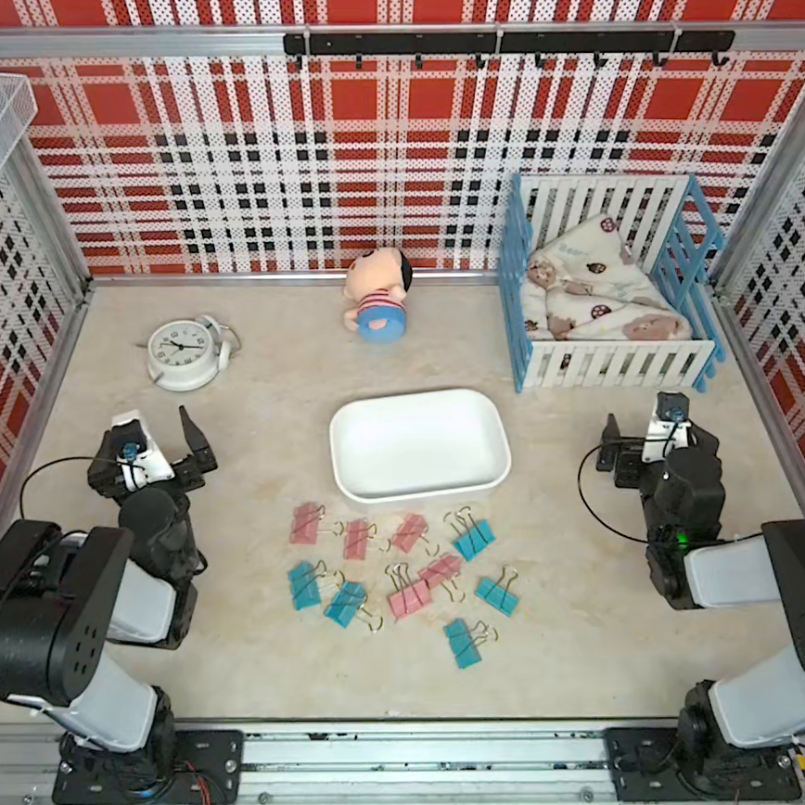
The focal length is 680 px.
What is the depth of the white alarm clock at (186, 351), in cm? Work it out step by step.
Edges: (155, 383), (218, 319)
Actual size ~ 14.4 cm
Size in the image = sqrt((218 - 155)**2 + (383 - 319)**2) = 90 px
Distance = focal length * actual size / size in the image = 680 * 14.4 / 90 = 108.8 cm
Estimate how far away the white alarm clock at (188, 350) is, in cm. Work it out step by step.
Edges: (160, 322), (215, 377)
Actual size ~ 12.6 cm
Size in the image = sqrt((215 - 160)**2 + (377 - 322)**2) = 78 px
Distance = focal length * actual size / size in the image = 680 * 12.6 / 78 = 109.8 cm
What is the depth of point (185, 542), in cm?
72.7
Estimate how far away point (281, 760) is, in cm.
76.3
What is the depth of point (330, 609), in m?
0.859
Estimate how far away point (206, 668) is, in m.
0.827
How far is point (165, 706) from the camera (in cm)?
68.6
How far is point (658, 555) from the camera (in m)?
0.733
